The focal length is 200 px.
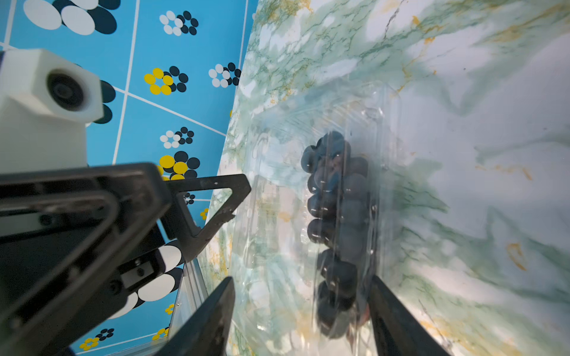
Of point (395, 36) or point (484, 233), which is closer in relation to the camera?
point (484, 233)

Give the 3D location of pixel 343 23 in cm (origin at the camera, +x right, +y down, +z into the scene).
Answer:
(5.0, -14.9, 21.0)

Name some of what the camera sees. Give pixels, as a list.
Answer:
- dark grapes (336, 215)
- raised clear lid (270, 215)

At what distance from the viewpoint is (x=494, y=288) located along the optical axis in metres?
0.106

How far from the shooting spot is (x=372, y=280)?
0.088 metres

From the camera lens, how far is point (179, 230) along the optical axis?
16.5 centimetres

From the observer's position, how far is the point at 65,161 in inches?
4.81

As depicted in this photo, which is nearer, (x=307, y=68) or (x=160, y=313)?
(x=307, y=68)

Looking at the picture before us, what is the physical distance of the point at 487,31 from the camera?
121mm

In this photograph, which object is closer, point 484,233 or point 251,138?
point 484,233

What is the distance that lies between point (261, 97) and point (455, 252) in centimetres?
30.1

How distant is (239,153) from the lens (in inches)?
14.15

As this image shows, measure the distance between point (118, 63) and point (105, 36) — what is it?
37 mm

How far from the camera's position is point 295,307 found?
0.684 feet

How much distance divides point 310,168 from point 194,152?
1.244 ft

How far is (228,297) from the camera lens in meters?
0.087

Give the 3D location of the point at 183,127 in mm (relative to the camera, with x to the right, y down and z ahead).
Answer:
(-250, -97, 438)

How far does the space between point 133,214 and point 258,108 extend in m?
0.285
